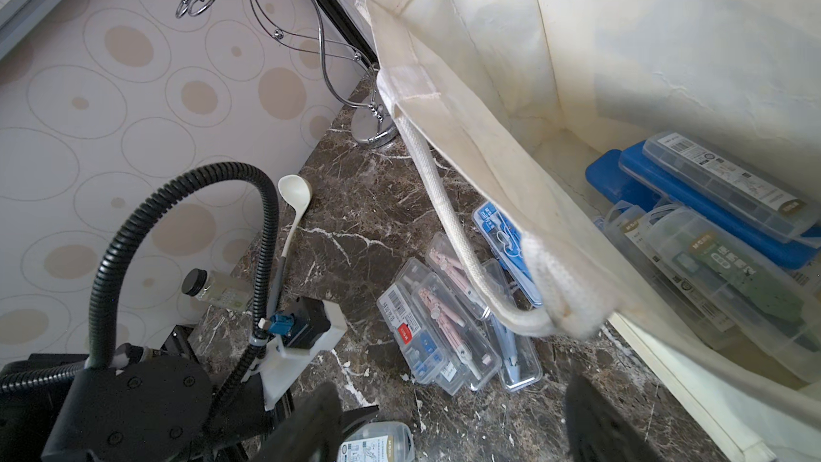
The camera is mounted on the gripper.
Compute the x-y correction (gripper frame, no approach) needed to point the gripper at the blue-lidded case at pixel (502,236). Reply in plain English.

You'd move 6.4 centimetres to the right and 12.8 centimetres down.

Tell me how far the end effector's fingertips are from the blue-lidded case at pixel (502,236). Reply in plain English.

My estimate: 33.6 centimetres.

